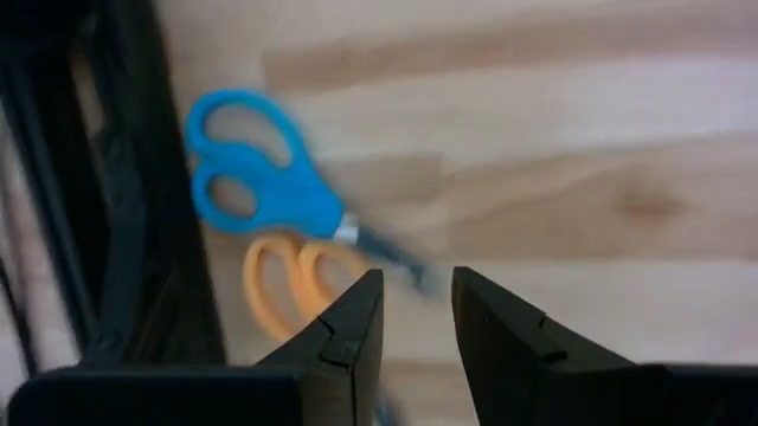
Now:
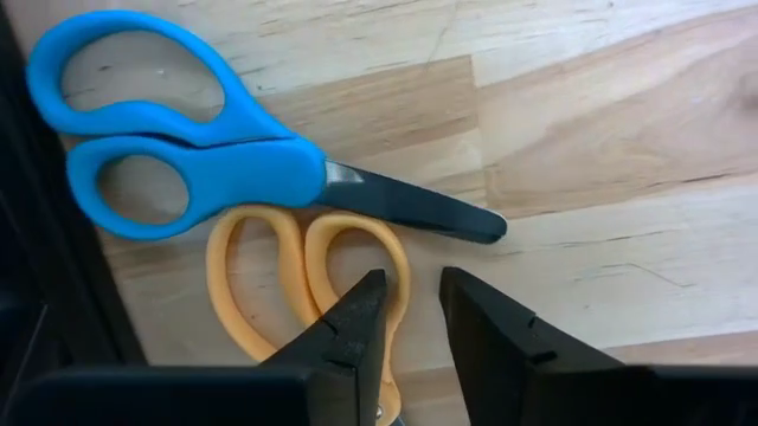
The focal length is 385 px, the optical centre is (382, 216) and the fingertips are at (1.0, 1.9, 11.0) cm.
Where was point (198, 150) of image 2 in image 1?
[271, 183]
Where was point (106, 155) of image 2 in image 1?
[218, 174]
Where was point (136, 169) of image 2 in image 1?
[232, 184]
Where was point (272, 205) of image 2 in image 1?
[302, 230]
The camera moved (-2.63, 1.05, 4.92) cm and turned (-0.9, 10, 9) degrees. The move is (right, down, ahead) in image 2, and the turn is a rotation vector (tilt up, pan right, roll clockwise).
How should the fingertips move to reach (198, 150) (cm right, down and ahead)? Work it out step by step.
Same point in image 1: (271, 183)
Lens distortion: small
Without the rotation = (271, 183) rotated by (0.9, -10, -9) degrees = (189, 199)
Disparity in y = 199 - 150 = 49 px
Pixels from centre = 199 - 216 = -17 px
Depth = (focal length × move down - pixels from centre × move ahead) / disparity = (385 × 1.05 - (-17) × 4.92) / 49 = (404.25 - (-83.64)) / 49 = 487.89 / 49 = 10.0 cm
Right of the camera = (x - centre x) × depth / focal length = (198 - 382) × 10.0 / 385 = -4.8 cm
Down from the camera = (y - centre y) × depth / focal length = (150 - 216) × 10.0 / 385 = -1.7 cm
Offset = (right, down, depth) - fingertips = (-4.8, -1.7, 10.0) - (1.0, 1.9, 11.0) = (-5.8, -3.6, -1.0) cm
Would the fingertips close on that exact spot? no
